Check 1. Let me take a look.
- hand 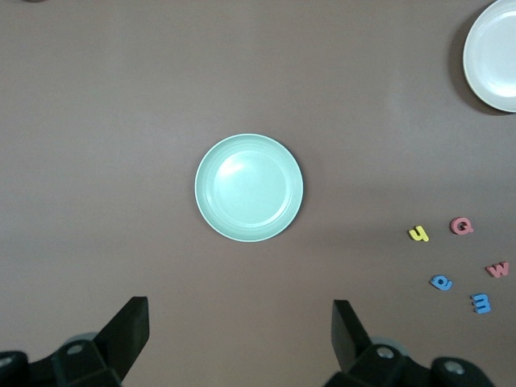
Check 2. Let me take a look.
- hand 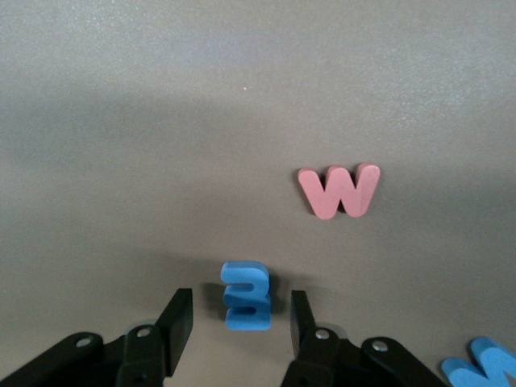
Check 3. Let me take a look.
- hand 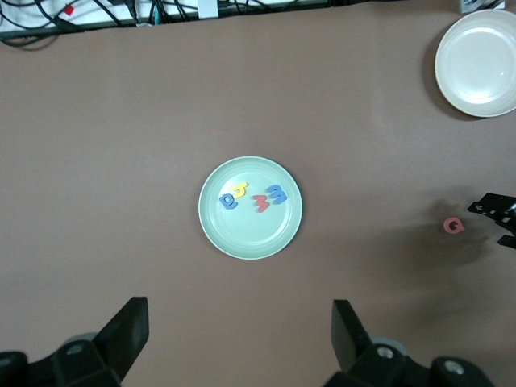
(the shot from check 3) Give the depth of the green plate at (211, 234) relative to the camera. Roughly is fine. approx. 61 centimetres
